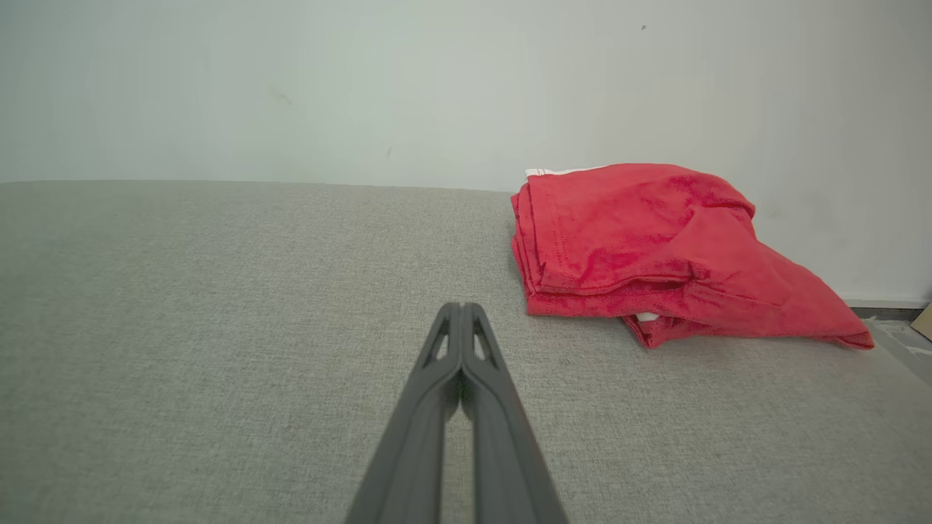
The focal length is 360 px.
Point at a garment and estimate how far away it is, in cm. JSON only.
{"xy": [641, 248], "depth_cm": 21.6}
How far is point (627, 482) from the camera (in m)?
0.161
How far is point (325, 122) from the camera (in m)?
0.574
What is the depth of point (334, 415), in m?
0.176
